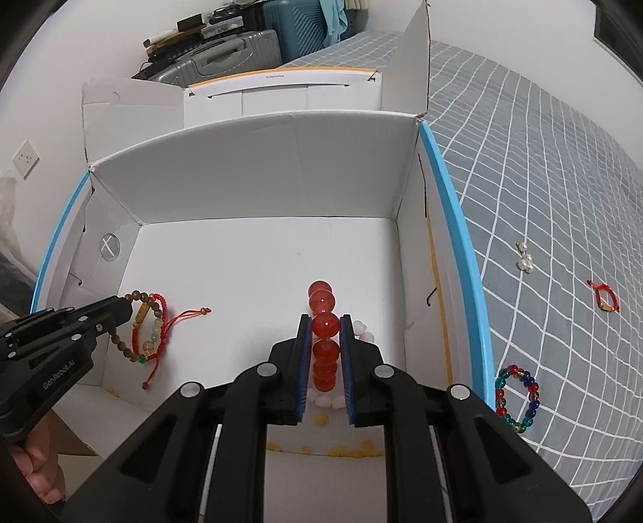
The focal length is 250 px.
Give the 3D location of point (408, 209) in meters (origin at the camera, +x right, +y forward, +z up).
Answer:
(0.067, 0.195, 0.044)

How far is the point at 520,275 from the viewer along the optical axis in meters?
0.21

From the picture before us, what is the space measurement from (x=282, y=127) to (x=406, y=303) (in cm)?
16.9

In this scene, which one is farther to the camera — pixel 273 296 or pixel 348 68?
pixel 348 68

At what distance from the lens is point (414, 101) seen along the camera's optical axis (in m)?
0.16

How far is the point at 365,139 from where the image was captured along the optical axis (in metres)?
0.17

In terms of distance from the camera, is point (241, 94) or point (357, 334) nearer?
point (357, 334)

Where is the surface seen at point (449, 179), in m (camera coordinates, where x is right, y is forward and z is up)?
(0.066, 0.117, 0.045)

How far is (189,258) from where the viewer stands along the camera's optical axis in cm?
23.7

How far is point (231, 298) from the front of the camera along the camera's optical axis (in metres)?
0.22

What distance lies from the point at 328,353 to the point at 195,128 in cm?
18.5

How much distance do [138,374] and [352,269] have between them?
24.7cm

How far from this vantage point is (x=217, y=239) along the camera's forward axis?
0.25 metres

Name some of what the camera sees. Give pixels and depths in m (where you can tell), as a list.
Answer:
- multicoloured bead bracelet [517,396]
- grey checked bedspread [543,201]
- pale pink bead bracelet [364,332]
- small red cord bracelet [605,298]
- brown bracelet [121,336]
- open white box [261,250]: 0.237 m

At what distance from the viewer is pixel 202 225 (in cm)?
25.7

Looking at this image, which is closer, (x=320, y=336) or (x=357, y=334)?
(x=320, y=336)

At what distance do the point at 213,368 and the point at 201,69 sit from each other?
70.0 cm

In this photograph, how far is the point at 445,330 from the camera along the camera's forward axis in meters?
0.11
